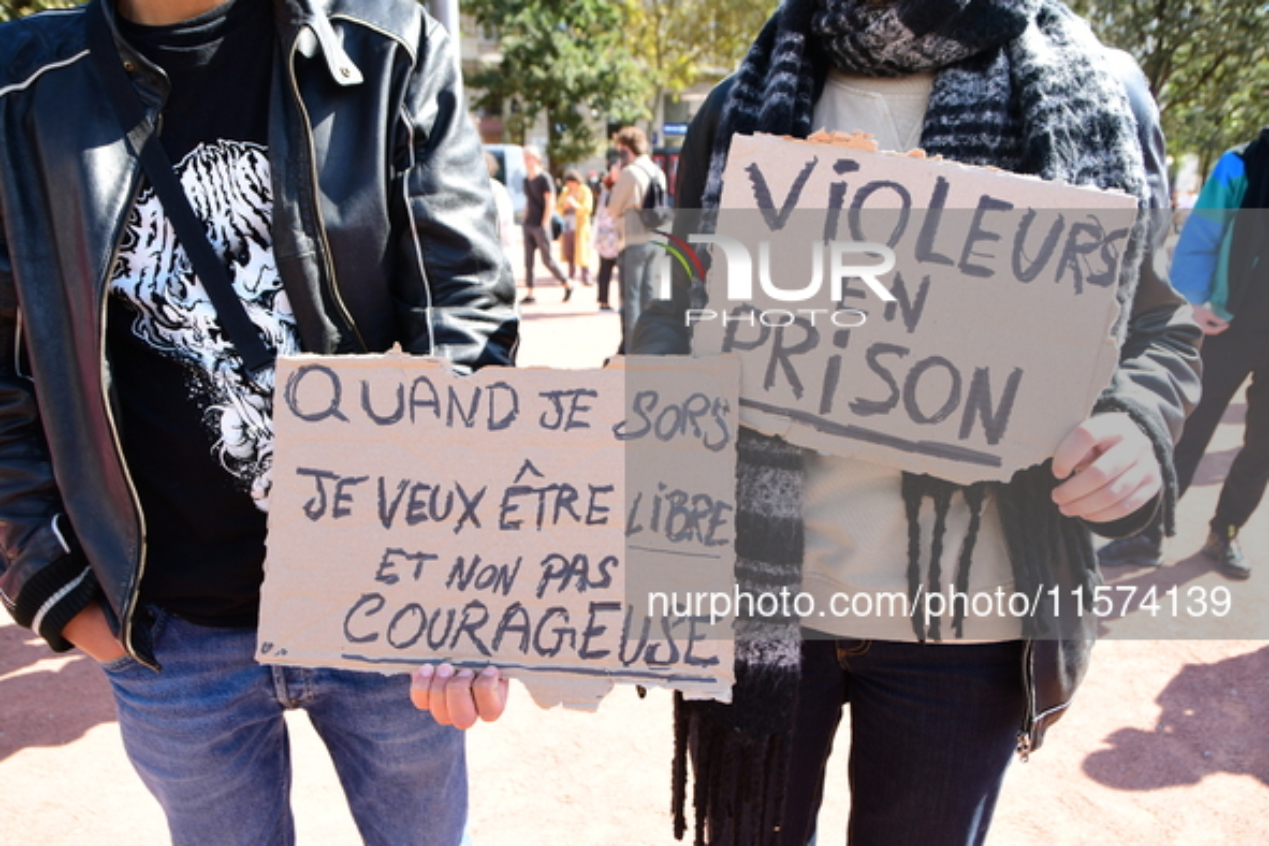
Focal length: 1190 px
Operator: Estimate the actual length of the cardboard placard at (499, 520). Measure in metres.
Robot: 0.414 m
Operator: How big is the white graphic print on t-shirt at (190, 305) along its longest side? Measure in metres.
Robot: 0.350 m
